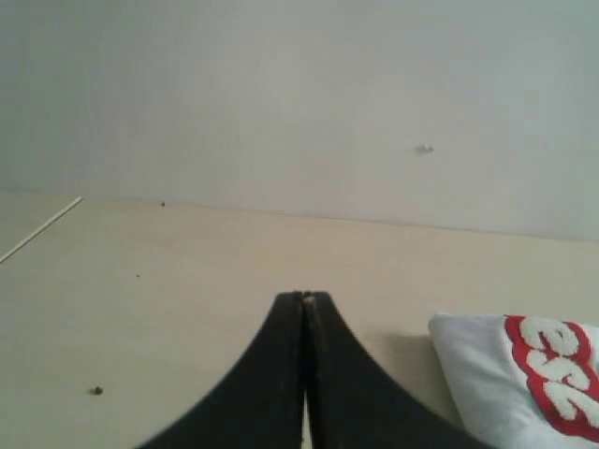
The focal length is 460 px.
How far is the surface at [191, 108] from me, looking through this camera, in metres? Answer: Maybe 0.649 metres.
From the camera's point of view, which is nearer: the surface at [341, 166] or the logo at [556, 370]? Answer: Should be the logo at [556, 370].
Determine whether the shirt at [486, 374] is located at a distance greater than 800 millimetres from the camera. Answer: no
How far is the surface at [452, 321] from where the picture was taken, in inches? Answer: Around 16.6 inches.
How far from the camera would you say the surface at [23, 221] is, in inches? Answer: The surface at [23, 221] sits about 25.2 inches away.
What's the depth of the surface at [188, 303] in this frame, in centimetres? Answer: 49.0 centimetres.
